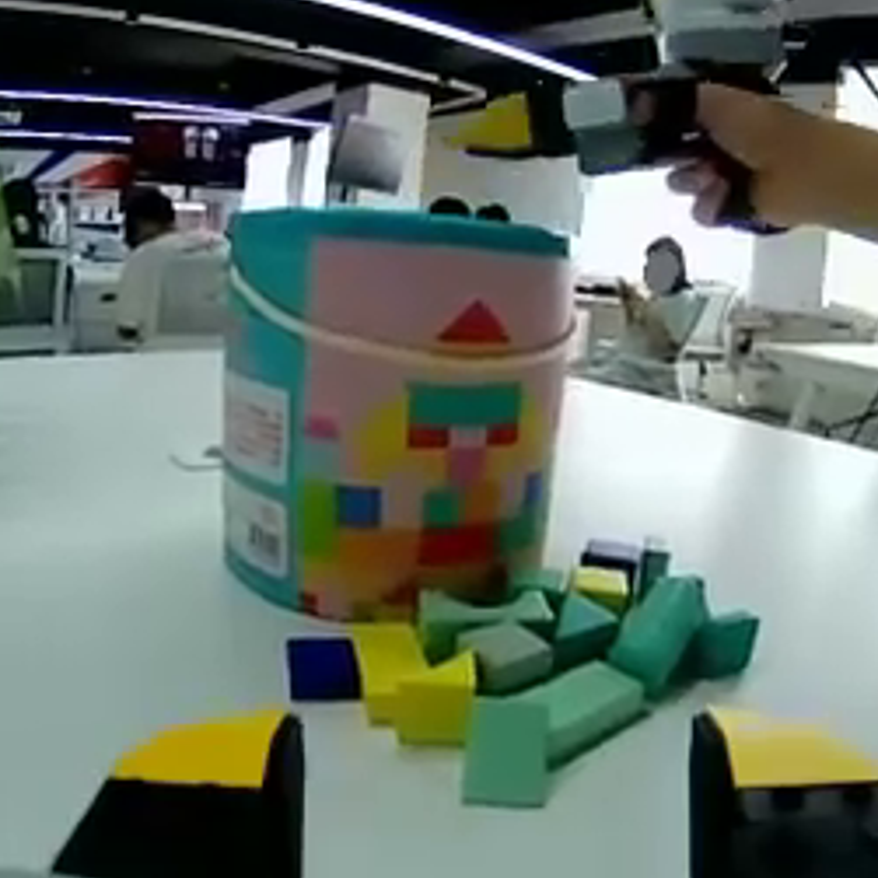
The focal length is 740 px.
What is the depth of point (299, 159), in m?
6.035
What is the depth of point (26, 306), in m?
2.354
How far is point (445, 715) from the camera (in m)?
0.264
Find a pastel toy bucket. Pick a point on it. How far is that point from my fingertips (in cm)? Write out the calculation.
Where the fingertips would meet: at (466, 683), depth ≈ 12.4 cm
Pastel toy bucket: at (397, 407), depth ≈ 33.7 cm
Forward = object depth - fingertip depth = 33.7 - 12.4 = 21.3 cm
Right of the fingertips ≈ -3.6 cm
Down from the fingertips ≈ -4.6 cm
Distance = √(forward² + right² + down²) = √(21.3² + (-3.6)² + (-4.6)²) = 22.1 cm
